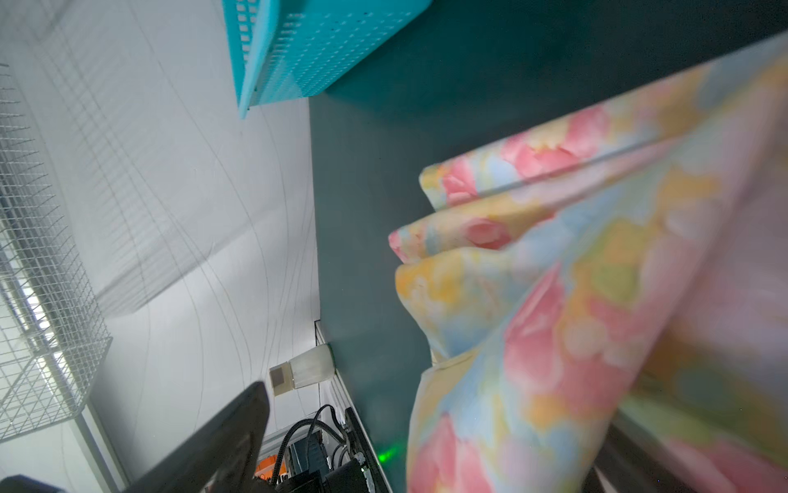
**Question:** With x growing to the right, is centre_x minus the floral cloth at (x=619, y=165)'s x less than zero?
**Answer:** Yes

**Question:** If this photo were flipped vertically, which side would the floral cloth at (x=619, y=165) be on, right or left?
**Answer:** Right

